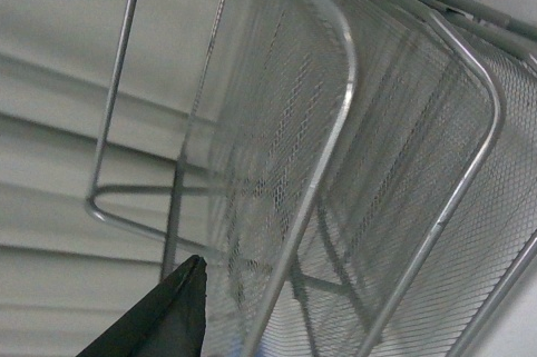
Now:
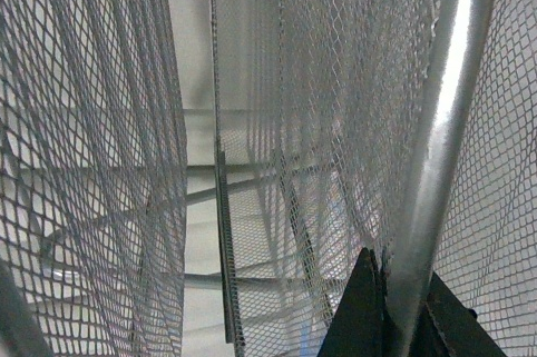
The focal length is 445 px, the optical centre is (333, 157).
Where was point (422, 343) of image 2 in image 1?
on the gripper
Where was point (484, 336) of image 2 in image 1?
on the gripper
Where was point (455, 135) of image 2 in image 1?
[466, 187]
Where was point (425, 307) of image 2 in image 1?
on the gripper
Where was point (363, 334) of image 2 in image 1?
on the gripper
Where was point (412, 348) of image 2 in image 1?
on the gripper
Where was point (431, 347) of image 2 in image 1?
on the gripper
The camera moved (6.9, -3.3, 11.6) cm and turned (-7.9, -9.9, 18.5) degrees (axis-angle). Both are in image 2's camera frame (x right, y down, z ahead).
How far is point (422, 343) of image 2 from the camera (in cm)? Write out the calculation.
In image 1: it moves with the camera, so can't triangulate
Depth by eye: about 7.7 cm
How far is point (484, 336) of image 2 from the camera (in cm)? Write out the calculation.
In image 1: it moves with the camera, so can't triangulate
Depth by eye: about 7.1 cm
